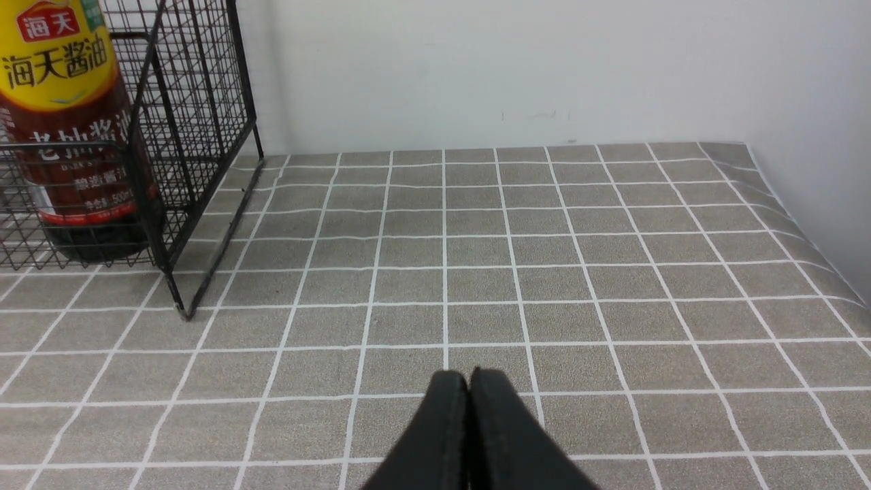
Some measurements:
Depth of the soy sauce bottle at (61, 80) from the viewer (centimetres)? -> 30.0 cm.
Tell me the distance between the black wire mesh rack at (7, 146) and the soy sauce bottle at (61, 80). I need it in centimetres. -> 4.3 cm.
